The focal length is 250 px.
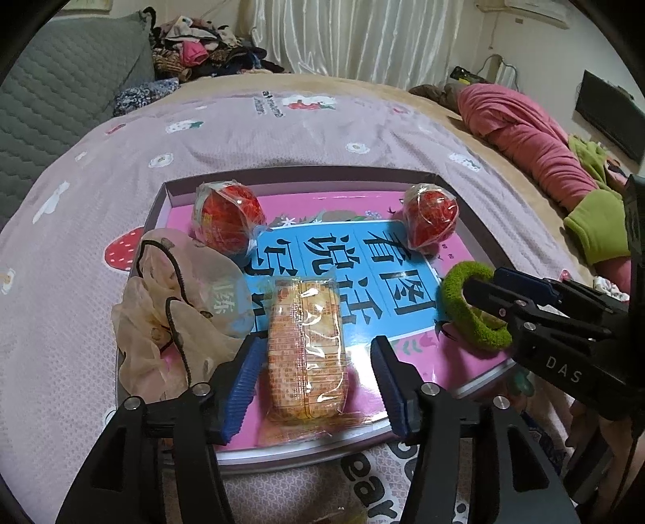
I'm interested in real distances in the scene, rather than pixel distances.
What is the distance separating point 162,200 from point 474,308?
0.278 metres

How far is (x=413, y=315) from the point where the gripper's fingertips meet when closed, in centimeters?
8.3

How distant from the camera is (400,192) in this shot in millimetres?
270

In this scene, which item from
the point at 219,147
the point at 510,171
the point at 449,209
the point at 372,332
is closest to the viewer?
the point at 372,332

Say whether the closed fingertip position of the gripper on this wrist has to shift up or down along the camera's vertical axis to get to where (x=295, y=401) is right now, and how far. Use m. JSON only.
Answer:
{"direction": "down", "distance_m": 0.024}

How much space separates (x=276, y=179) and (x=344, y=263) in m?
0.111

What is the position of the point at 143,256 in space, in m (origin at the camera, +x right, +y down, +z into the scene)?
(-0.102, -0.012, 0.118)

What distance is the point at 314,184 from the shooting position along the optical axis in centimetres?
24.4

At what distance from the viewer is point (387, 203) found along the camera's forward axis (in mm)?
253

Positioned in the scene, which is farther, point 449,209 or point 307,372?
point 449,209

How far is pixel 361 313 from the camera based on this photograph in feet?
0.555

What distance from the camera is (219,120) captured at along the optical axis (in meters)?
0.361

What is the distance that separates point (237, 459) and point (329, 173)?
250mm

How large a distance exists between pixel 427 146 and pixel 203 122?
1.347 feet

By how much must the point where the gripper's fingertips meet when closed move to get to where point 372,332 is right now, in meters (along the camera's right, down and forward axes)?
(0.036, 0.003, 0.031)

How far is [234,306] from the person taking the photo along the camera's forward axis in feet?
0.416

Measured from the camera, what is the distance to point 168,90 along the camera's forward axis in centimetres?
69.9

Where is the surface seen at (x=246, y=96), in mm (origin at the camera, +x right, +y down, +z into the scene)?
(-187, -462, 498)

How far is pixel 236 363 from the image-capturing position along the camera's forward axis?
9.0 cm

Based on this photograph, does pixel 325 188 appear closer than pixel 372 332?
No

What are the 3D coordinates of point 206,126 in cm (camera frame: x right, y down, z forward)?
(-19.3, -25.8, 34.0)

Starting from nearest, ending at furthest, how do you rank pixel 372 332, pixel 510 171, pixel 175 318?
pixel 175 318 → pixel 372 332 → pixel 510 171

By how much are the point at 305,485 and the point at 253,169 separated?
0.252m

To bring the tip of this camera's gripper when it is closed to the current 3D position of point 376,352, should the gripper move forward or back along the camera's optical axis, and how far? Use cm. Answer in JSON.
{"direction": "back", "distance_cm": 2.7}

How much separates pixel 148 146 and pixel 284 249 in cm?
31.8

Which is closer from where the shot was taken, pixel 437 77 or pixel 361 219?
pixel 361 219

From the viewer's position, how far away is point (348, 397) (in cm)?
13.3
